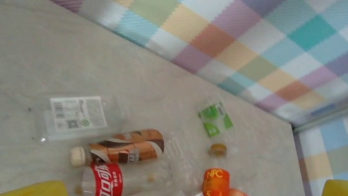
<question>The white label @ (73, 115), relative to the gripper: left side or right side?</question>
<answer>left</answer>
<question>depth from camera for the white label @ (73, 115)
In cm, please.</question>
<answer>42.1</answer>
